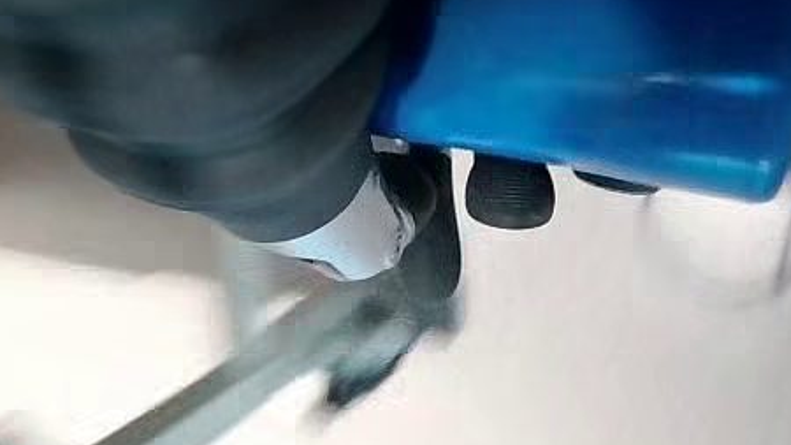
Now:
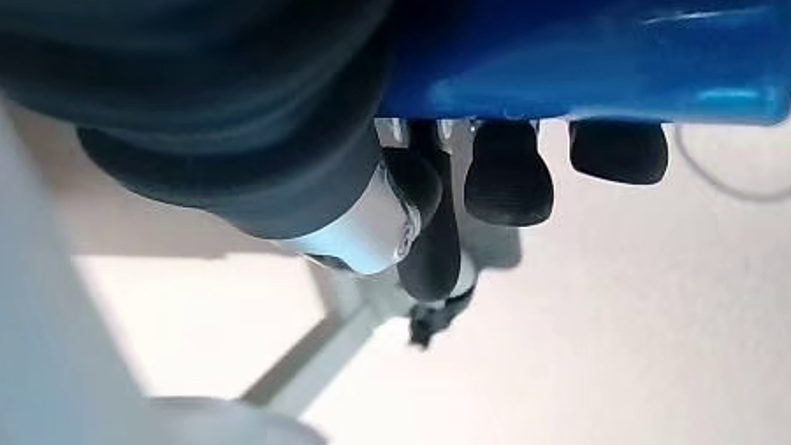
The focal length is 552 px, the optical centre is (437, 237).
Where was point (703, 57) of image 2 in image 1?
on the gripper
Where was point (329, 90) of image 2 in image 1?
on the gripper
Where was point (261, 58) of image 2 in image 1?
on the gripper
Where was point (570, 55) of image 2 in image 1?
moved
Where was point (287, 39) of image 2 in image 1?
on the gripper
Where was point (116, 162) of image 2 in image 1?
on the gripper
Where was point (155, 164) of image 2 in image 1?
on the gripper
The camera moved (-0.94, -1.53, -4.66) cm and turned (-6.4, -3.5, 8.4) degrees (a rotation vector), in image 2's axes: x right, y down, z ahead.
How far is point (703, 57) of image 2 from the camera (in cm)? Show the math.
Same point in image 1: it moves with the camera, so can't triangulate
Depth ≈ 7.3 cm
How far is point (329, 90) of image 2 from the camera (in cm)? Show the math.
Same point in image 1: it moves with the camera, so can't triangulate
Depth ≈ 6.7 cm
